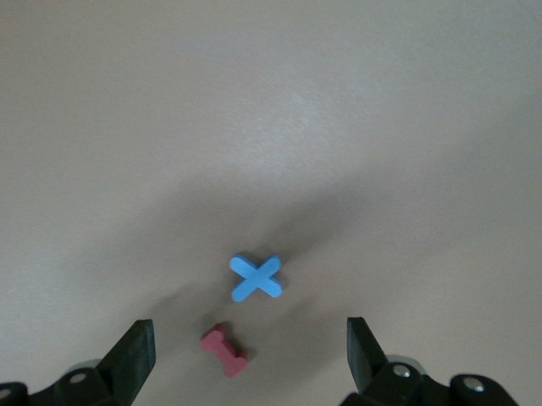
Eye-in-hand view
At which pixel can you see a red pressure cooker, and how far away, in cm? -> No red pressure cooker in view, so I can't say.
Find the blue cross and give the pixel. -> column 257, row 278
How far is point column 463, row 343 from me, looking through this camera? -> 21.9 centimeters
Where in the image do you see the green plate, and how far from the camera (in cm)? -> There isn't a green plate in this view.
